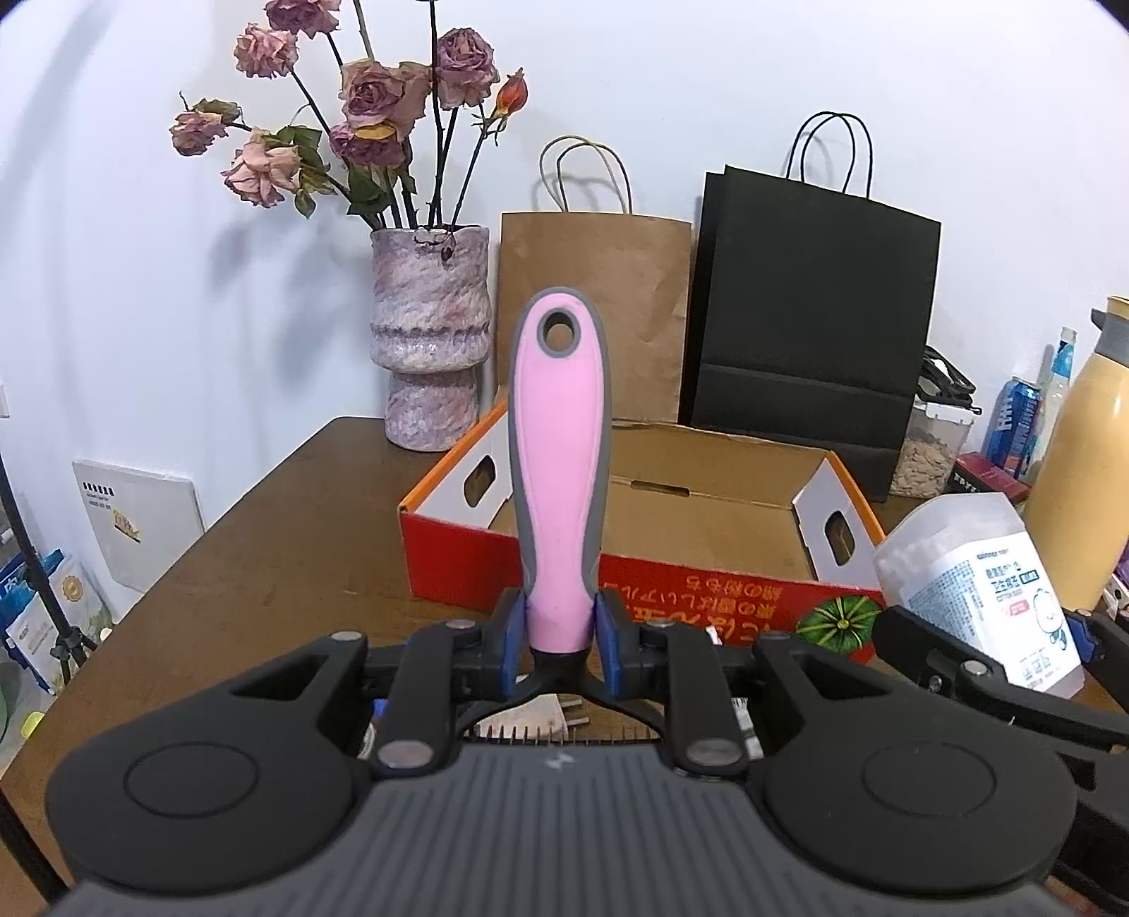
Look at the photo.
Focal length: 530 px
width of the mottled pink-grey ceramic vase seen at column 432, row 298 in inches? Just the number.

4.7

